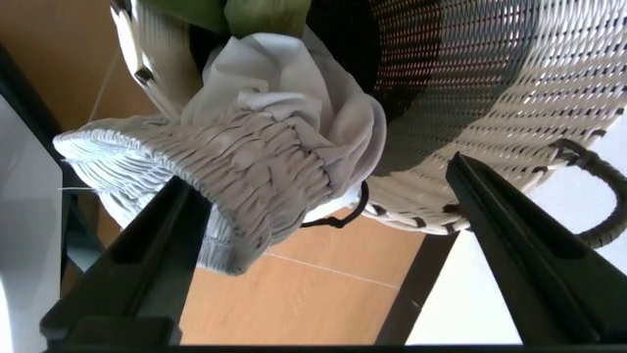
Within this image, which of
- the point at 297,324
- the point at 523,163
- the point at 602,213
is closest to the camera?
the point at 523,163

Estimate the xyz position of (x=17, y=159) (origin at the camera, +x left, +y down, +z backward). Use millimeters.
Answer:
(292, -19, -310)

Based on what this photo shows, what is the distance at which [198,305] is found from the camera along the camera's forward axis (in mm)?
699

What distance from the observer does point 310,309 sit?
0.810 meters

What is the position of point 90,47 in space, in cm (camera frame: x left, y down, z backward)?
(34.6, -20.5, -49.0)

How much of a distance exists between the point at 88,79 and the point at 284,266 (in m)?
0.529

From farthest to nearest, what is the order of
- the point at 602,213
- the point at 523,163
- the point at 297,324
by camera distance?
the point at 297,324
the point at 602,213
the point at 523,163

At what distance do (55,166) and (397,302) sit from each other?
2.785 feet

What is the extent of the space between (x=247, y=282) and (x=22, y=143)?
0.519 m

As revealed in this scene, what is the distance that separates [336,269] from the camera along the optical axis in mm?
800

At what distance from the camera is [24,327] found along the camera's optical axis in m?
0.355

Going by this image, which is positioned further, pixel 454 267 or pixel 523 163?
pixel 454 267

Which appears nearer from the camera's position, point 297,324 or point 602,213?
point 602,213

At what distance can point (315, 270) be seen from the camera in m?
0.779

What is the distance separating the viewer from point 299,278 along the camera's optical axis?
770 mm

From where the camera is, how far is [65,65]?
0.489m

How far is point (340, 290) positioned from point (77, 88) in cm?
70.9

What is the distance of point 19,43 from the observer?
46.1 centimetres

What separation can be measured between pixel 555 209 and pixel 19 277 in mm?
865

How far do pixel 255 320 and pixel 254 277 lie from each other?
121 millimetres

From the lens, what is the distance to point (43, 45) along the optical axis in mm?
470

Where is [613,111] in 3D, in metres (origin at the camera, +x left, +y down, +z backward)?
(-0.301, -0.067, -0.310)

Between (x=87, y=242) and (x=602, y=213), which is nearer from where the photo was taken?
(x=87, y=242)
